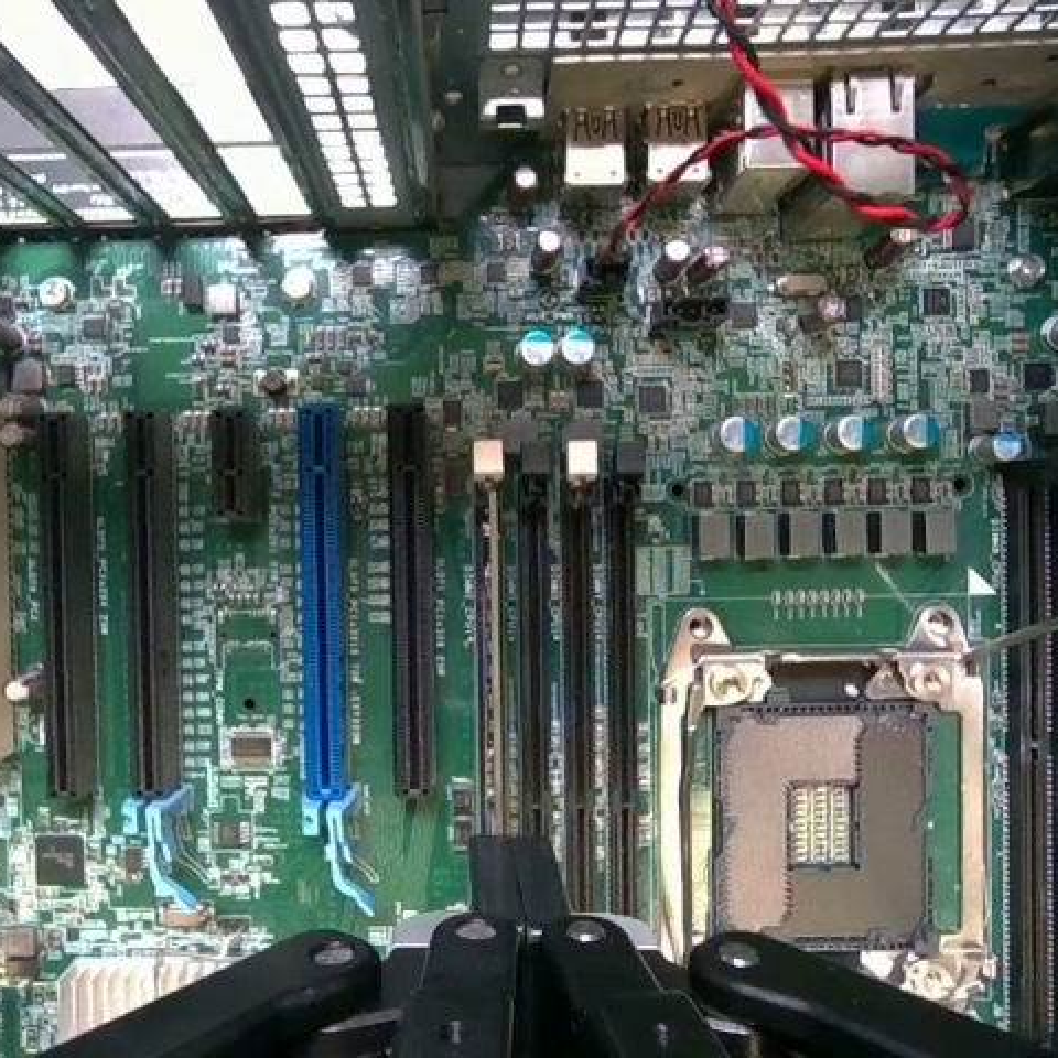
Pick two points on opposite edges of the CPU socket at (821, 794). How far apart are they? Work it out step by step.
True size ≈ 7.8 cm
Edges: (657, 794), (986, 794)
Apparent size = 986 − 657 = 329 px
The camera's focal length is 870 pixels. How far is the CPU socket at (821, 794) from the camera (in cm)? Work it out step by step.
Distance = focal length × true size / apparent size = 870 × 7.8 / 329 = 20.6 cm
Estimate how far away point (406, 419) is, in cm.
20.1
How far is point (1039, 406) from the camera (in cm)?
20.1
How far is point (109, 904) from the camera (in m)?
0.209
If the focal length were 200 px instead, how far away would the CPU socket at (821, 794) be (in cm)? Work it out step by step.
Distance = focal length × true size / apparent size = 200 × 7.8 / 329 = 4.7 cm
